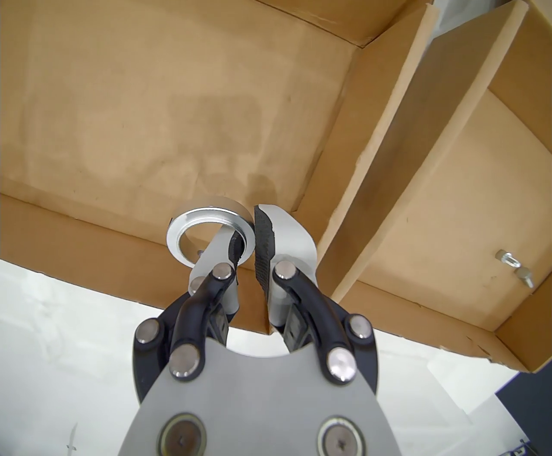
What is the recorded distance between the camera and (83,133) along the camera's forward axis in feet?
0.52

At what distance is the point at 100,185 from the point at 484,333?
1.556 feet

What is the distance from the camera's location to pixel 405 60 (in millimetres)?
91

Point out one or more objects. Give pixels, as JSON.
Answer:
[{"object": "small wing bolt", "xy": [514, 265]}, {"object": "silver metal ring", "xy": [208, 235]}]

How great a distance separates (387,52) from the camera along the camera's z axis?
0.11 m

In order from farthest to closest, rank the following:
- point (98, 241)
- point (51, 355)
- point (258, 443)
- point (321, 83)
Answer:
point (51, 355), point (98, 241), point (321, 83), point (258, 443)

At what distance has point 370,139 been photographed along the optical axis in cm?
10.3

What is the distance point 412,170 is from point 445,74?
0.07 meters

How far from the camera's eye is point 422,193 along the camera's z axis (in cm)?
18.2

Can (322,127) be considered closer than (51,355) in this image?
Yes

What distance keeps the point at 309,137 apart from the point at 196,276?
130 millimetres

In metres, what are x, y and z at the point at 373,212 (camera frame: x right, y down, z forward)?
(0.069, -0.004, 0.133)

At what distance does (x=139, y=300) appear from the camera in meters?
0.14

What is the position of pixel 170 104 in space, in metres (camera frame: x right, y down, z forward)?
(-0.072, -0.085, 0.153)

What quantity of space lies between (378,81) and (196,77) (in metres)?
0.12

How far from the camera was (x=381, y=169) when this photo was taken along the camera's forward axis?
142 millimetres

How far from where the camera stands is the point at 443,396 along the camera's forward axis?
0.792 ft

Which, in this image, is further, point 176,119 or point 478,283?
point 478,283
